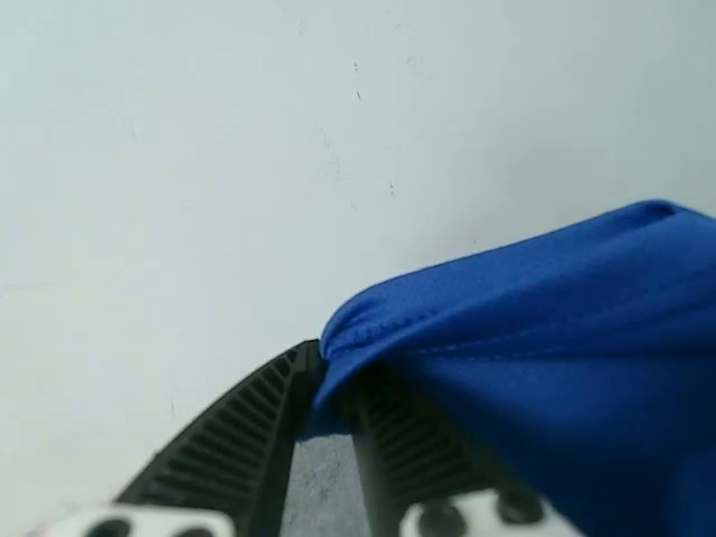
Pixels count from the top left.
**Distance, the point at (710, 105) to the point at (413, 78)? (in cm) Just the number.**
16.4

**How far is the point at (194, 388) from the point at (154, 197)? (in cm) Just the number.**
13.2

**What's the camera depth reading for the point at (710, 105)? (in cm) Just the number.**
27.0

